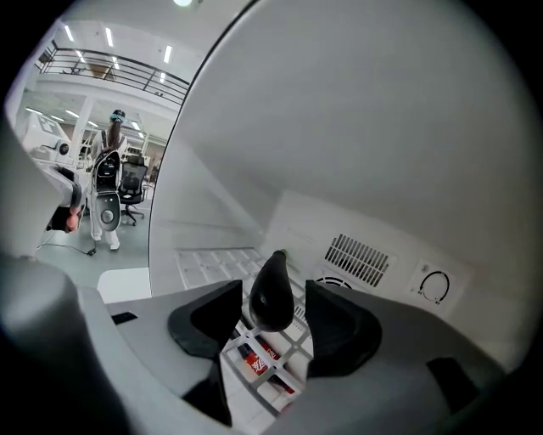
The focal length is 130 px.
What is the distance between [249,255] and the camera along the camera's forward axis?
24.0 cm

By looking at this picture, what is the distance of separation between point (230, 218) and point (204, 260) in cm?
7.7

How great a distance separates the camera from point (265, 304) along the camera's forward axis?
8.4 cm

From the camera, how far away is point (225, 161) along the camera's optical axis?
0.160 metres

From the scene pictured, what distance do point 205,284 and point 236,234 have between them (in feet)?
0.358

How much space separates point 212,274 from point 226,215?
9.1cm

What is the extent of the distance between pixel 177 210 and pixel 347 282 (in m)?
0.251

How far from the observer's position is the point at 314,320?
81 mm

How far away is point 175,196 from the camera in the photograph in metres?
0.135

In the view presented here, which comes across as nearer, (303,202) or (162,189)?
(162,189)

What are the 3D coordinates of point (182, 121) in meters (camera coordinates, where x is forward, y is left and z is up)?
(0.079, 0.075, 0.080)

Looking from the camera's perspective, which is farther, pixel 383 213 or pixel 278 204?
pixel 278 204

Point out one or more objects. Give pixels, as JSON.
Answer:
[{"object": "eggplant", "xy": [271, 290]}]

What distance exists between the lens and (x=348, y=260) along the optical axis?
0.535ft

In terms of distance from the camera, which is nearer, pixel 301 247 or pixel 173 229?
pixel 173 229

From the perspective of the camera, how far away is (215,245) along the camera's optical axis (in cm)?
20.5

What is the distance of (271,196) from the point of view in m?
0.248

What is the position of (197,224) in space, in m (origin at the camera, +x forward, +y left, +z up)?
(0.169, 0.108, -0.011)
